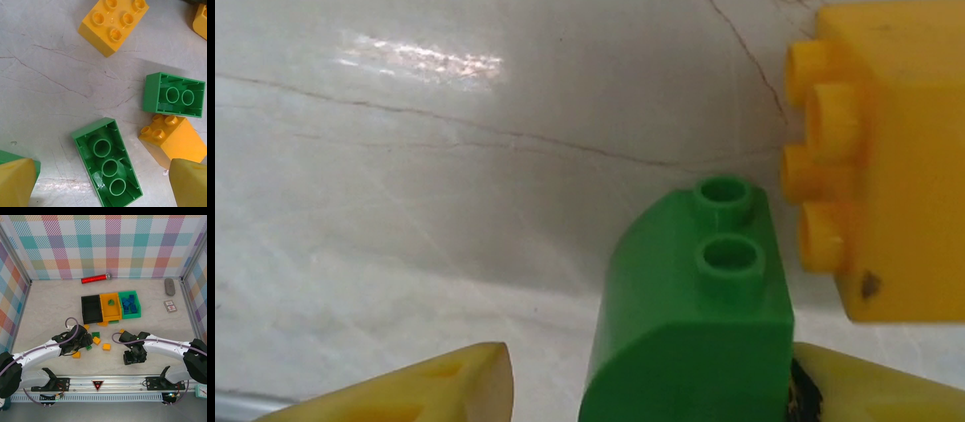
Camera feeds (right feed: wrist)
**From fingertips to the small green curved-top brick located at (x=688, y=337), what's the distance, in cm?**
About 2.6 cm

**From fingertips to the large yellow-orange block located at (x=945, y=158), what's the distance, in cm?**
About 6.1 cm

